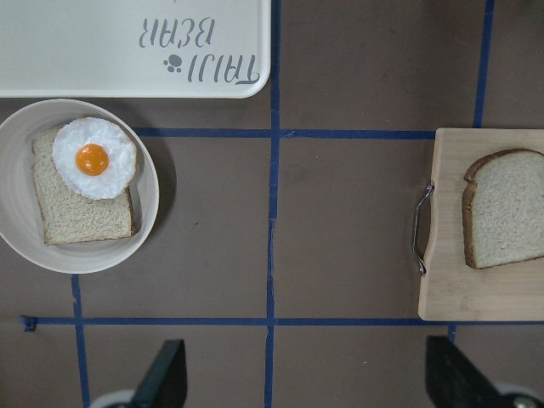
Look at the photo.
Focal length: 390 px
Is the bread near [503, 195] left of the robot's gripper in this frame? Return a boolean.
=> False
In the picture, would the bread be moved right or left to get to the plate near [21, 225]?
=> Left
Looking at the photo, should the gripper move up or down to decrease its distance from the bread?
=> Up
